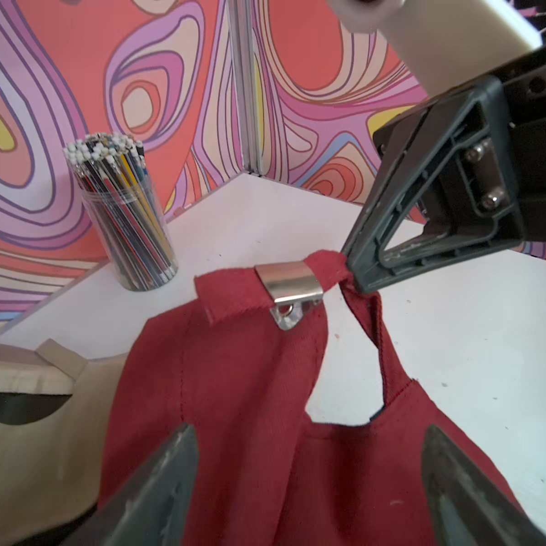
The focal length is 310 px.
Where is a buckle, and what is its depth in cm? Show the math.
Location: (292, 285)
Opposite edges: (282, 262), (302, 317)
Span in pixels = √((302 − 282)² + (317 − 262)²) = 59 px
Real span ≈ 1.9 cm
Distance = focal length × real span / span in pixels = 310 × 1.9 / 59 = 10.0 cm
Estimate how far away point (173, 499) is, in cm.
8.1
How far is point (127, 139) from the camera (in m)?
0.374
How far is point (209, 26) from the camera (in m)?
0.582
